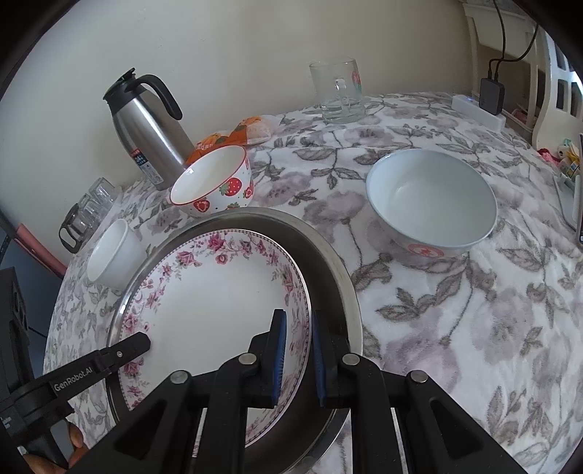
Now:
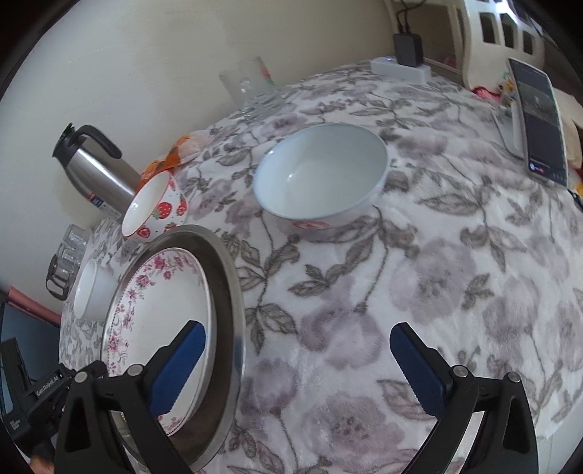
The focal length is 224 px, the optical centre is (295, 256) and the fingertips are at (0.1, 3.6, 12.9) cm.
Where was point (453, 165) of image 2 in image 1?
[526, 222]
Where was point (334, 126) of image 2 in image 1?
[441, 155]
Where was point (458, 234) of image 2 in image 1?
[526, 287]
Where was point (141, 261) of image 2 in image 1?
[190, 235]
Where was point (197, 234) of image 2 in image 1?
[284, 222]
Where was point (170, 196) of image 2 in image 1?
[242, 174]
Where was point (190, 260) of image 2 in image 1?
[271, 248]
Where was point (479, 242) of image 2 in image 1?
[539, 298]
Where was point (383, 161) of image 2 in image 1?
[492, 207]
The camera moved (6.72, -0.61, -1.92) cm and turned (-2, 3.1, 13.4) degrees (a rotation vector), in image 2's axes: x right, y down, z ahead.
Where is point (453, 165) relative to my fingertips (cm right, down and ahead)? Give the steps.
Match in image 1: (526, 222)
Lens distortion: too large to triangulate
Depth by eye ≈ 17.3 cm
Right of the camera ≈ 16.2 cm
Down from the camera ≈ -9.3 cm
From the fingertips = (right, down, depth) - fingertips = (16.2, -9.3, 17.3) - (0.1, 3.6, 12.9) = (16.1, -12.9, 4.4) cm
Between the fingers? no
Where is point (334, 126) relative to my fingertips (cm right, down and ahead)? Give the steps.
Match in image 1: (441, 155)
Lens distortion: too large to triangulate
Depth by eye ≈ 18.3 cm
Right of the camera ≈ 3.6 cm
Down from the camera ≈ -12.3 cm
From the fingertips = (right, down, depth) - fingertips = (3.6, -12.3, 18.3) - (0.1, 3.6, 12.9) = (3.5, -15.9, 5.4) cm
Between the fingers? no
